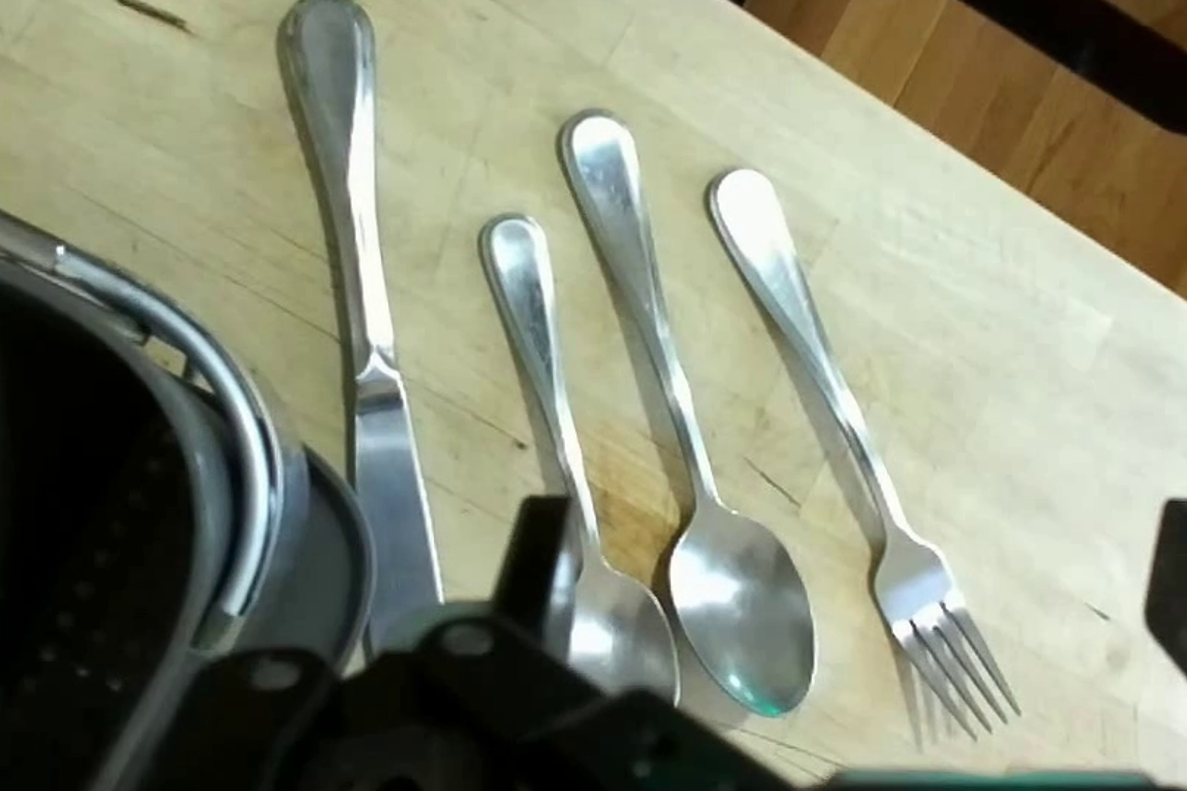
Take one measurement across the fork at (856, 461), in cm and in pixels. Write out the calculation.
True size ≈ 19.9 cm
Edges: (721, 177), (981, 725)
Apparent size = √((981 - 721)² + (725 - 177)²) = 607 px
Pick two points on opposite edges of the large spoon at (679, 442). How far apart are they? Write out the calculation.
True size ≈ 19.0 cm
Edges: (560, 133), (783, 712)
Apparent size = √((783 - 560)² + (712 - 133)²) = 620 px
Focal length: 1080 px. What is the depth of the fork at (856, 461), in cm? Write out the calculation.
Depth = focal length · true size / apparent size = 1080 · 19.9 / 607 = 35.4 cm
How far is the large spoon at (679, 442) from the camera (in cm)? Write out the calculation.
Depth = focal length · true size / apparent size = 1080 · 19.0 / 620 = 33.1 cm
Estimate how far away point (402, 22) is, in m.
0.331
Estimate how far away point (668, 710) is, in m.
0.096
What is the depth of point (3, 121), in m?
0.304
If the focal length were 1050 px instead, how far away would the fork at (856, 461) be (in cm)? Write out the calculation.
Depth = focal length · true size / apparent size = 1050 · 19.9 / 607 = 34.4 cm
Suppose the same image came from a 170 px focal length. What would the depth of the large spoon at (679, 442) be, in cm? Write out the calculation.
Depth = focal length · true size / apparent size = 170 · 19.0 / 620 = 5.2 cm
